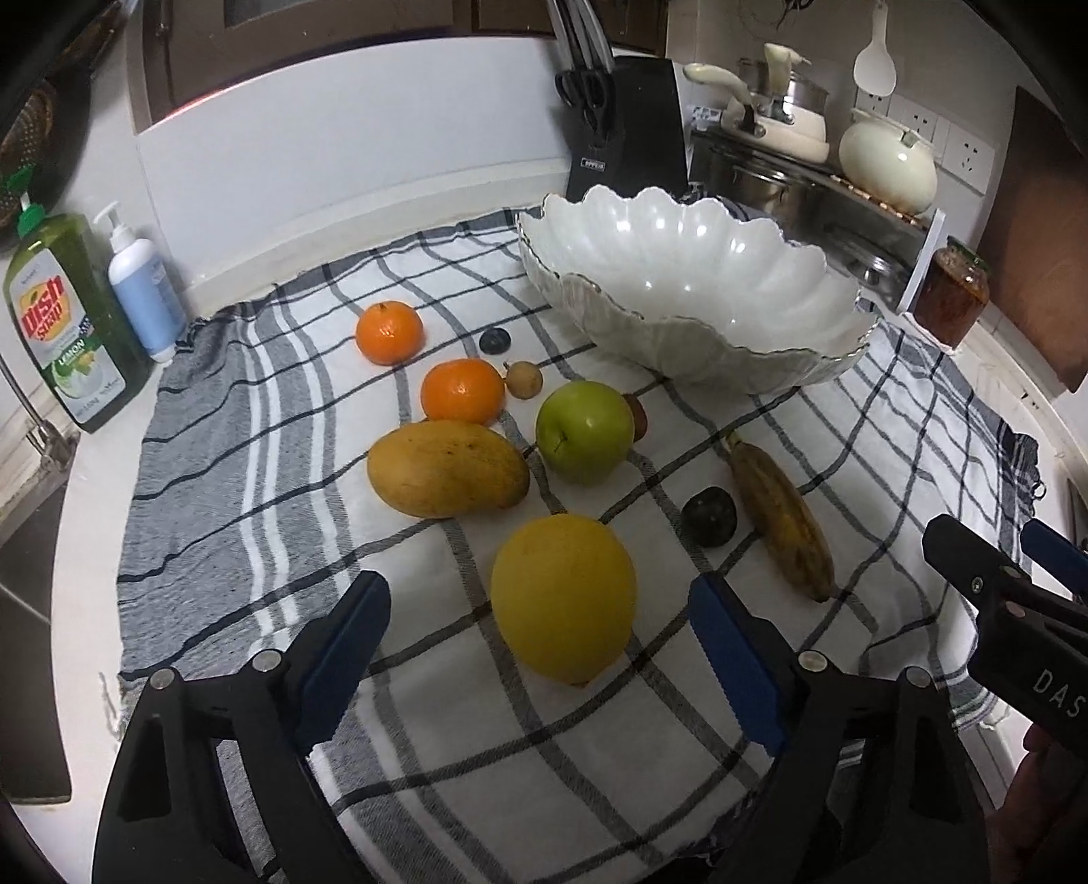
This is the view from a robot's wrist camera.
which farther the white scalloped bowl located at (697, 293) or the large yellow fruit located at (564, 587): the white scalloped bowl
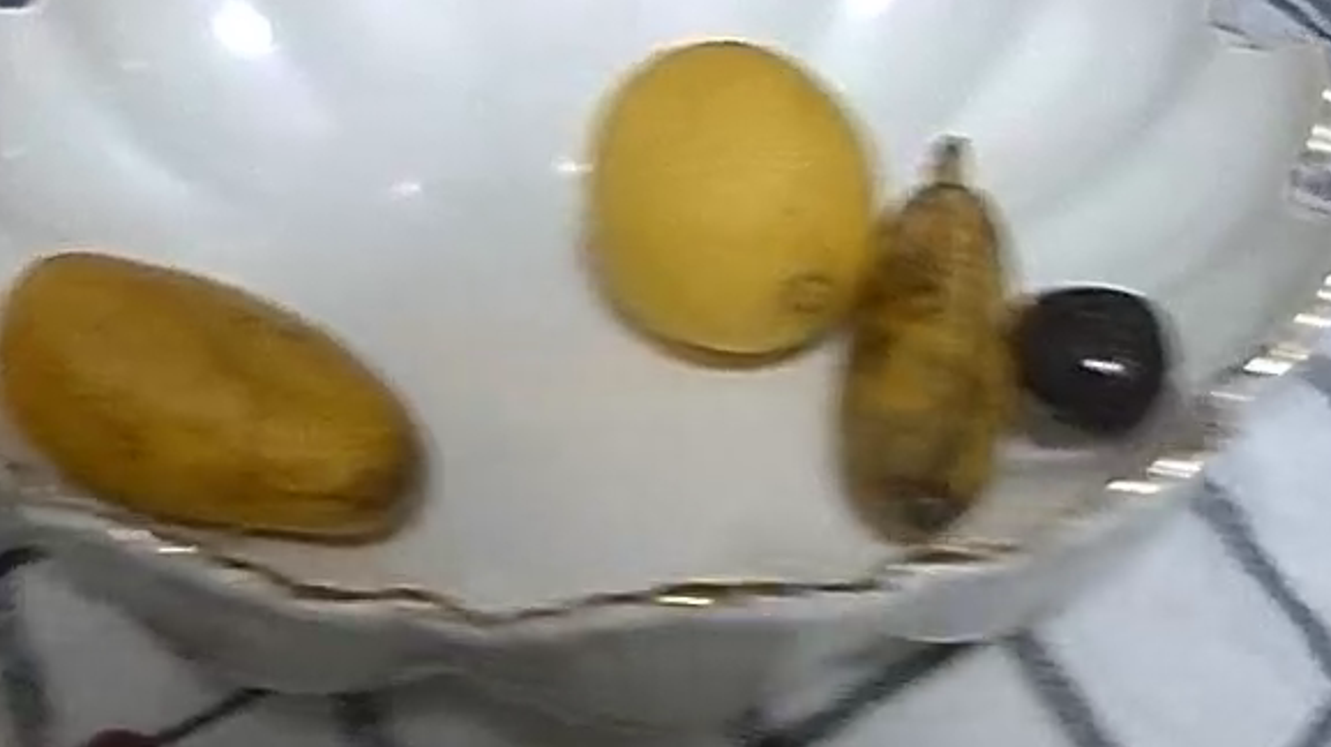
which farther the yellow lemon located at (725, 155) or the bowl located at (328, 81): the bowl
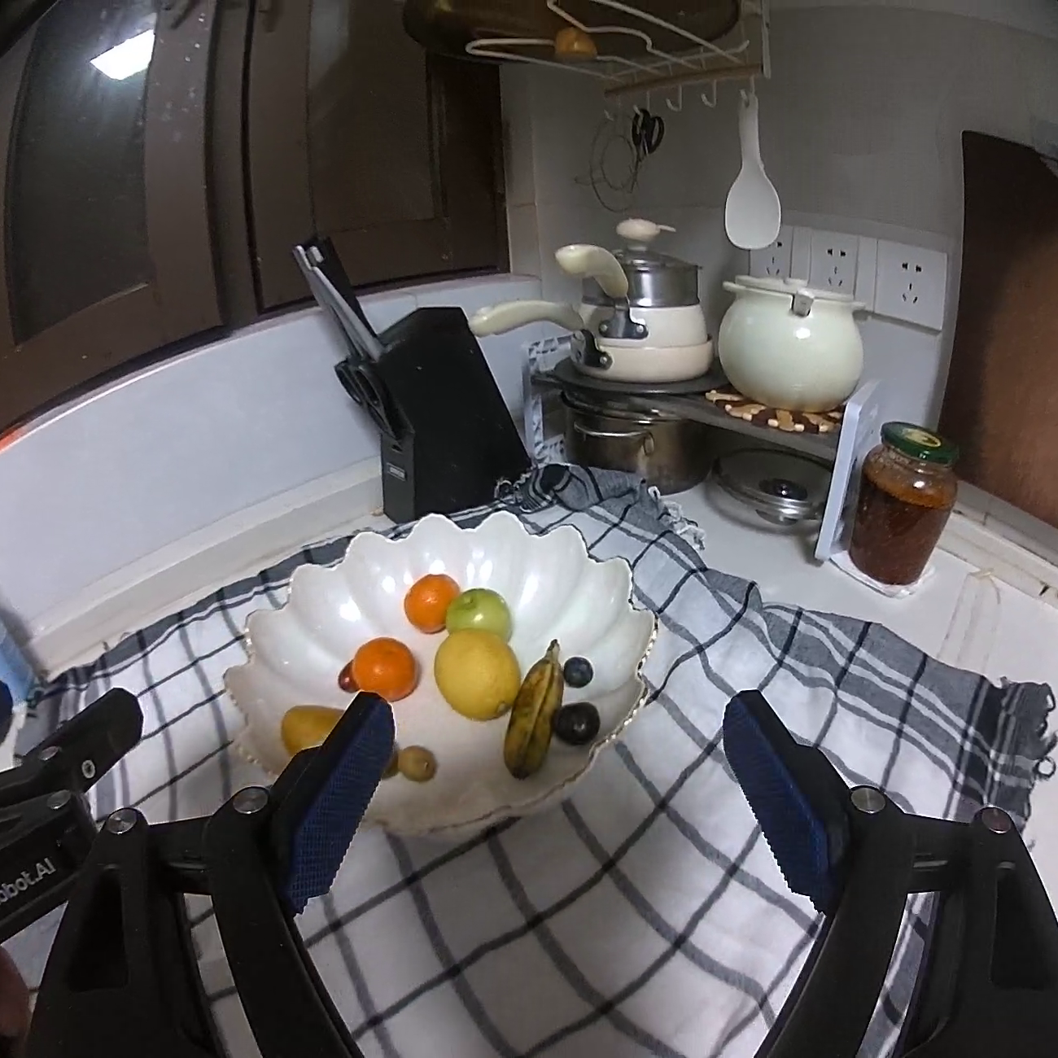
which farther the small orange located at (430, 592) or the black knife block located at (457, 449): the black knife block
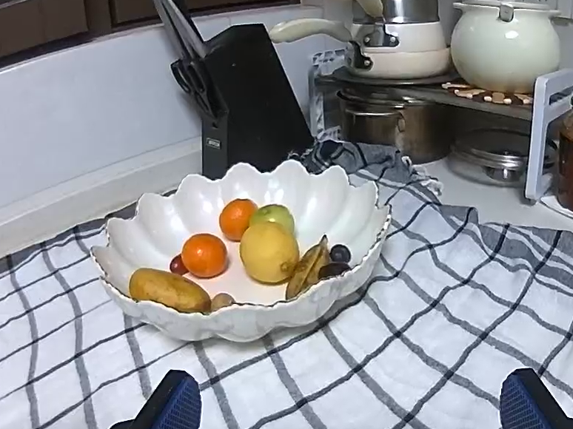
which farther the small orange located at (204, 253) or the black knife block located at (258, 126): the black knife block
